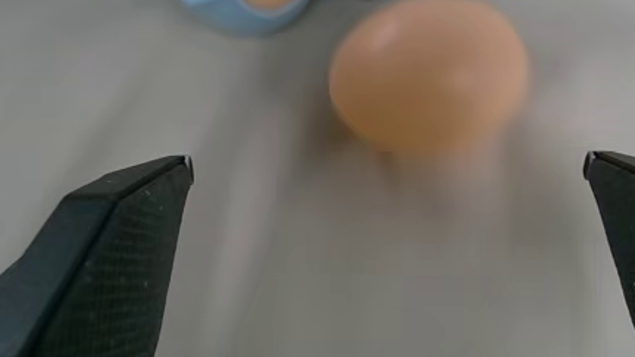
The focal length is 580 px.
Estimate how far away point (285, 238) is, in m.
0.132
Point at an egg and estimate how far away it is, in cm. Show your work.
Position in the image: (427, 77)
Opposite edges: (329, 73), (528, 73)
Apparent size = 528 - 329 = 199 px
True size ~ 4.7 cm
Depth = focal length * true size / apparent size = 580 * 4.7 / 199 = 13.7 cm
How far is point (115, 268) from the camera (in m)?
0.071
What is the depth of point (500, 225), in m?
0.136
